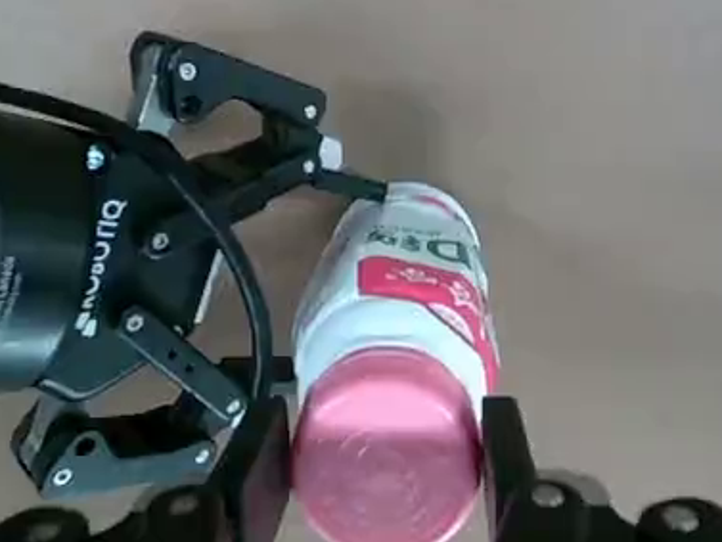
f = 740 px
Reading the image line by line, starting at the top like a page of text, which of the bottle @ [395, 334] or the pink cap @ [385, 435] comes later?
The pink cap

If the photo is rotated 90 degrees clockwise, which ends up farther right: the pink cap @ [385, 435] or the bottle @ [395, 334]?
The bottle

